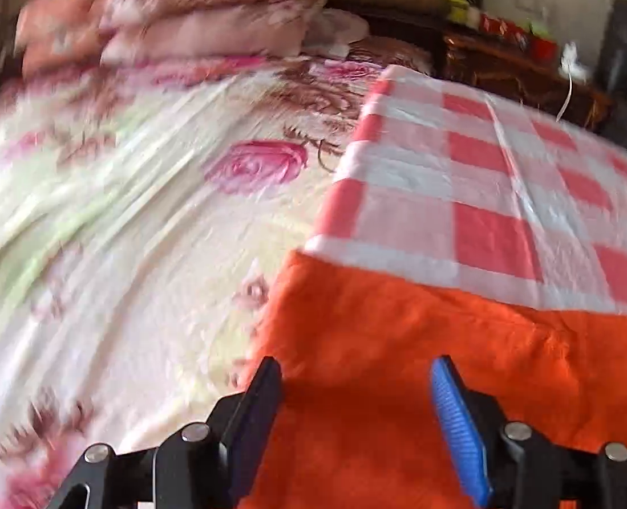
closer to camera (the floral bedsheet located at (104, 245) vs the point at (422, 326)):
The point at (422, 326)
depth at the point at (339, 231):
19.0 centimeters
the point at (121, 167) depth:
44.7 centimeters
the point at (481, 316) distance to camera:
14.0 centimeters
the point at (389, 216) depth (from camera):
19.9 centimeters
